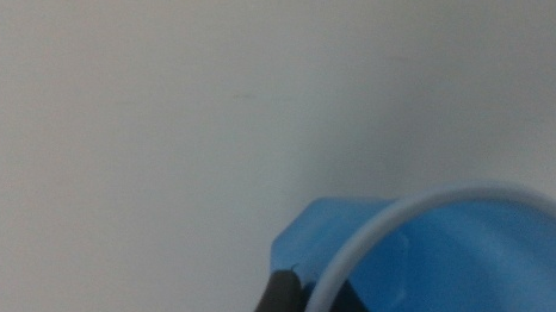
pixel (228, 93) depth value (millimeters) = 194
pixel (105, 274) depth value (millimeters) = 196
the cup at (481, 282) depth value (millimeters) = 166
